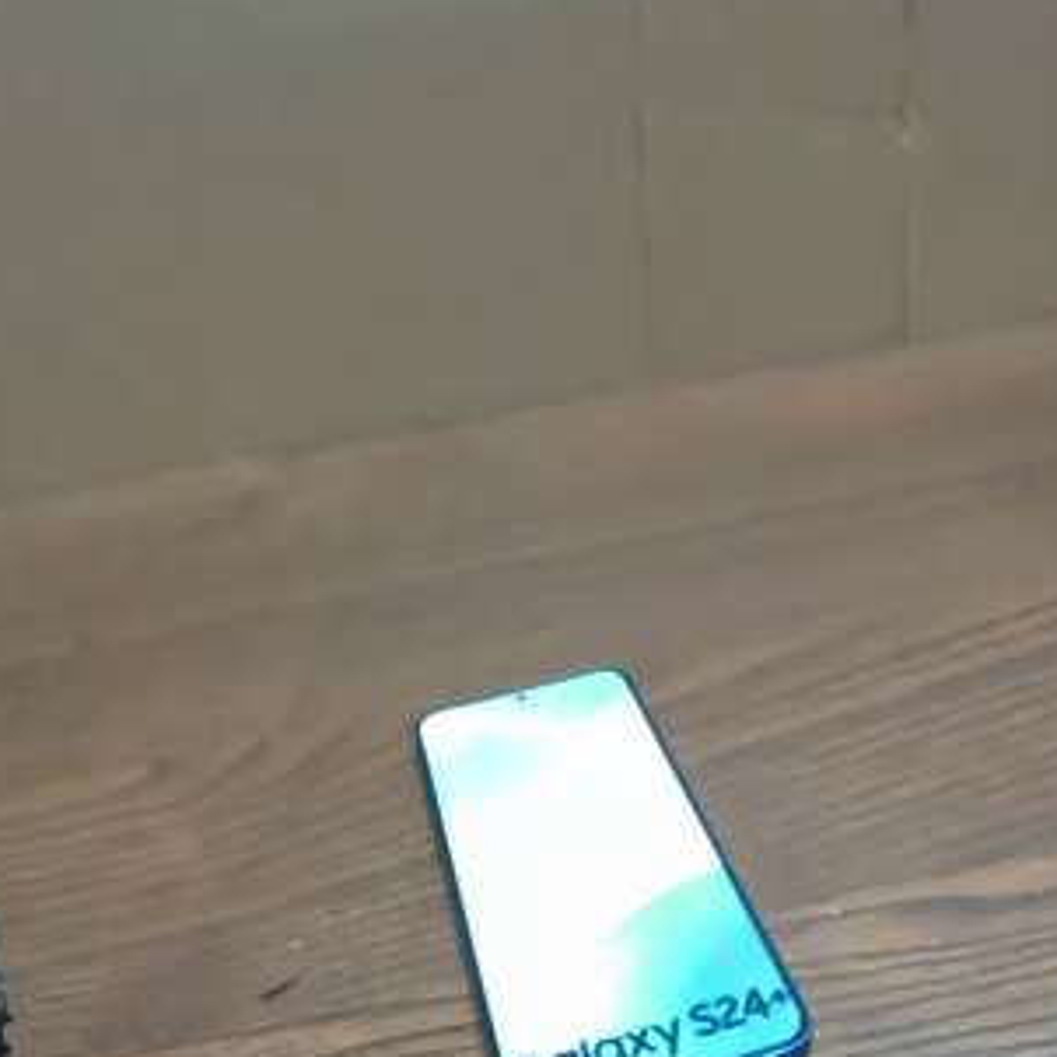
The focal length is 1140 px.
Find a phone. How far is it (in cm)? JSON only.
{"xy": [635, 992], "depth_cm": 28.1}
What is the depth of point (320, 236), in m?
0.578
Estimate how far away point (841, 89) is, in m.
0.591
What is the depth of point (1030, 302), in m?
0.659
